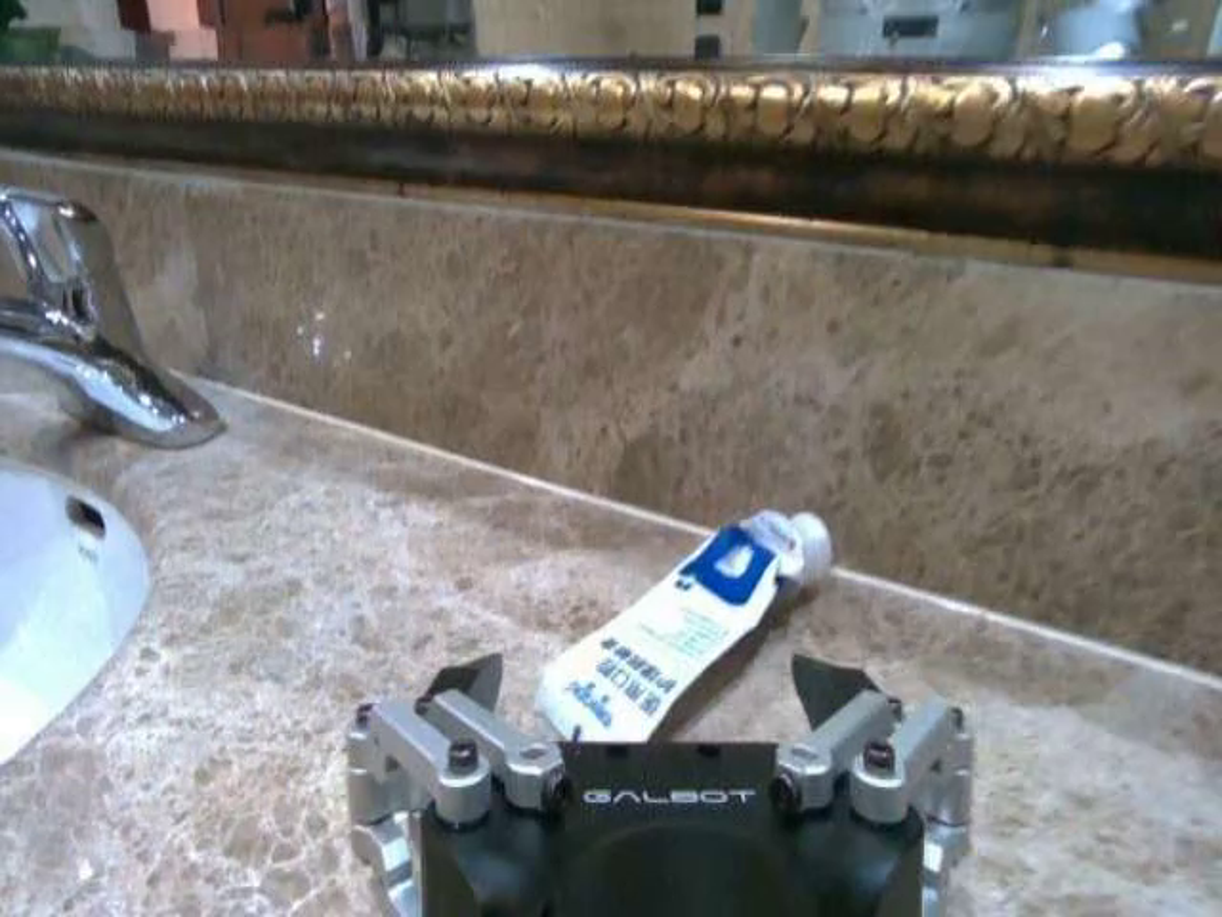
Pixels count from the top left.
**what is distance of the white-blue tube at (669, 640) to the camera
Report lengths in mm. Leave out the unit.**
248

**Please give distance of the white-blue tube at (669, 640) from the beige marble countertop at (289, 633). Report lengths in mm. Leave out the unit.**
170

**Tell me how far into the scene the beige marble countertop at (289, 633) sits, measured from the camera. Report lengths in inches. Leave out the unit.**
10.9

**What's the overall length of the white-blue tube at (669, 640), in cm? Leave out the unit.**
15.0

